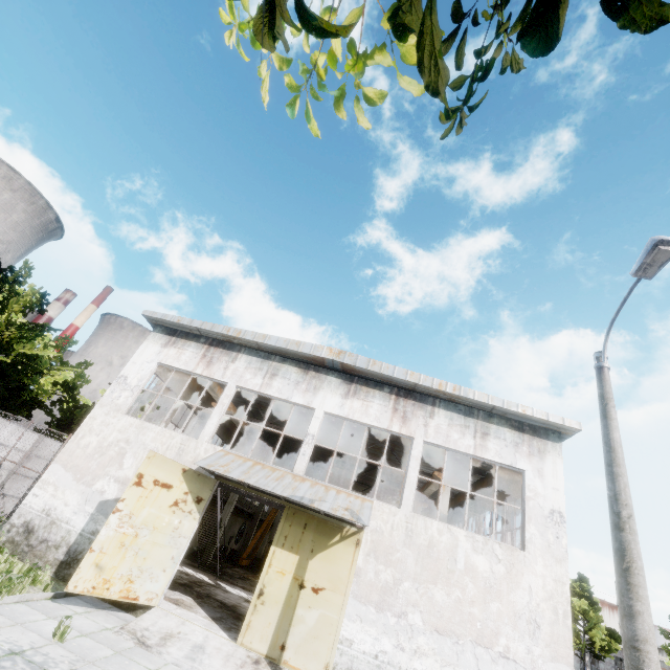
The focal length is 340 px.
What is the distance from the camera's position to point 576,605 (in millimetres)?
33125

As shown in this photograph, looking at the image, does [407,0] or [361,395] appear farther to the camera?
[361,395]

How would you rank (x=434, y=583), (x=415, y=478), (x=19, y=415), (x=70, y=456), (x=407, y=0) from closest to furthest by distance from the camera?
1. (x=407, y=0)
2. (x=434, y=583)
3. (x=415, y=478)
4. (x=70, y=456)
5. (x=19, y=415)

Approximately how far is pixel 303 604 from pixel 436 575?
4.26 m

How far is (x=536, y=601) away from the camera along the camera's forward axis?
10.2m

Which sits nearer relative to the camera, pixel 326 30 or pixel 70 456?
pixel 326 30

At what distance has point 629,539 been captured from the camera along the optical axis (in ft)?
18.5

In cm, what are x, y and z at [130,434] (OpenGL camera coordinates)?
(-831, -406, -1361)

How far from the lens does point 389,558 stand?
35.9ft

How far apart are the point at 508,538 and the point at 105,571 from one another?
15.6 m

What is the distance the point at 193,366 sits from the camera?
50.2 ft

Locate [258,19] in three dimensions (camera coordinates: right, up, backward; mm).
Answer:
(-232, 952, -1011)

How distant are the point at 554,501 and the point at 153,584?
13.5 m

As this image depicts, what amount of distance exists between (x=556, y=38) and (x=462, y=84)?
941mm

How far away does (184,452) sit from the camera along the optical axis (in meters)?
13.1

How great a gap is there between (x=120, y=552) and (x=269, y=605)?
4751mm

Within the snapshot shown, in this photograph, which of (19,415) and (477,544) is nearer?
(477,544)

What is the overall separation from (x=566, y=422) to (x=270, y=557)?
11.7 metres

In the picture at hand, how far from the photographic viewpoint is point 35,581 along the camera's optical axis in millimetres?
9734

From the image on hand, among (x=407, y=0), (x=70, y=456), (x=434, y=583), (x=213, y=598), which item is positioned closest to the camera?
(x=407, y=0)

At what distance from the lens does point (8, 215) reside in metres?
65.2

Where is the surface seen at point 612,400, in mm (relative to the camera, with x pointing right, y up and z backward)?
(5876, -1383, -7082)

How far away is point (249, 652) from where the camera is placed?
9.72 metres
